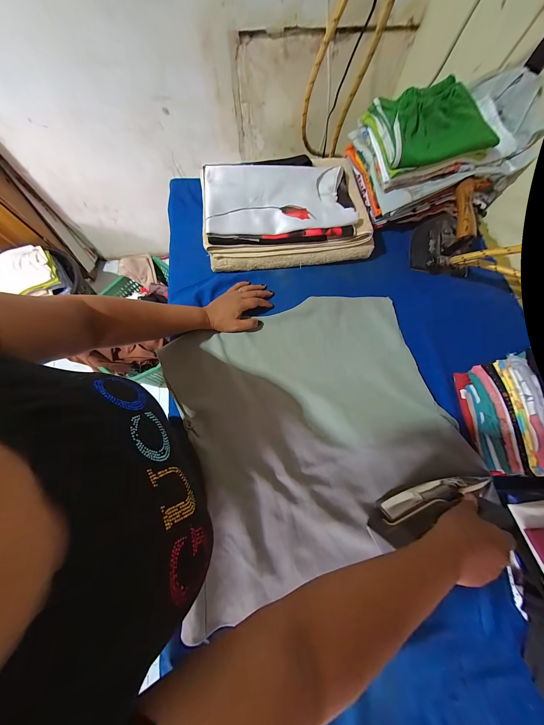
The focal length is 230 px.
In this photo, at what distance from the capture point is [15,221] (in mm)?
1169

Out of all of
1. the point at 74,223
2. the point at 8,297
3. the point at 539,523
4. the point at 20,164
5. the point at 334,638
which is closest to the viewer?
the point at 334,638

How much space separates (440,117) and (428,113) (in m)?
0.028

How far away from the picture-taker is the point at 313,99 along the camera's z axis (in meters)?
0.989

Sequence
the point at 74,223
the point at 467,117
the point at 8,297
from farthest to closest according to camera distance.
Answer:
the point at 74,223 → the point at 467,117 → the point at 8,297

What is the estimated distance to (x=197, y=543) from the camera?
196mm

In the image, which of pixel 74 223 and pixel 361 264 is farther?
pixel 74 223

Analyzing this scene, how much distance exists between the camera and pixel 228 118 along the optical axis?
98.8cm

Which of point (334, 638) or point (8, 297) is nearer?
point (334, 638)

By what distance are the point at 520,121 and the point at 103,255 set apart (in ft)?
6.551

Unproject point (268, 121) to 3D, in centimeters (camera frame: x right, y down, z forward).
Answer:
(-1.6, -102.6, 99.5)

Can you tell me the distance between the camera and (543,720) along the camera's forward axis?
33.8 cm

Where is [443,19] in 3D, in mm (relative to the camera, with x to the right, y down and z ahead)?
(564, -1131, 770)

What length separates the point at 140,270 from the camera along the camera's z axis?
1182 millimetres

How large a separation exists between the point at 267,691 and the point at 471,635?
421 mm

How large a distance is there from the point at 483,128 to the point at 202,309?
66.9cm

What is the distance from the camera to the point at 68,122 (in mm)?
1014

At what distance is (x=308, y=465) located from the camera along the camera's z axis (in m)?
0.420

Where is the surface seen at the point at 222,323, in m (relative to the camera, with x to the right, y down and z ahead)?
(-0.102, -0.080, 0.483)

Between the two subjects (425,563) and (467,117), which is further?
(467,117)

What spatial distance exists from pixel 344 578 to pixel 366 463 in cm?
18.2

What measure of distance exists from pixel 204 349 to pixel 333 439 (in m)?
0.308

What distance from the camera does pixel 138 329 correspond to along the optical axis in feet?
1.307
